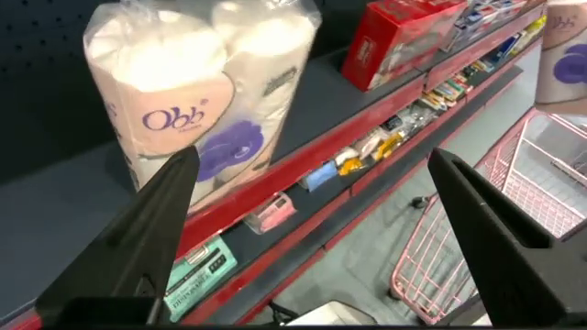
the surface at (210, 78) observed depth ... 19.2 cm
the surface at (556, 136) distance from lens ... 215.1 cm
range to the surface at (104, 266) ... 7.3 cm
